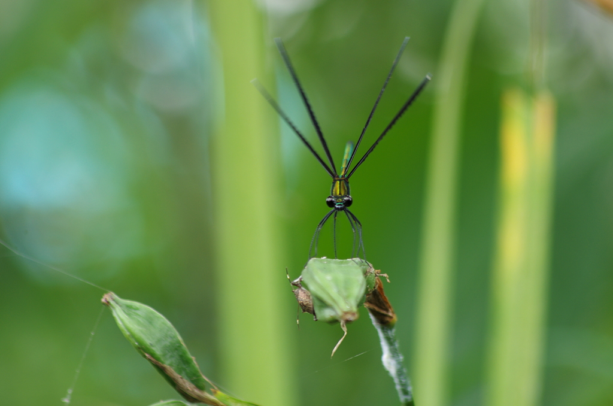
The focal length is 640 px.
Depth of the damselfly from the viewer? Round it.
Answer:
14 centimeters
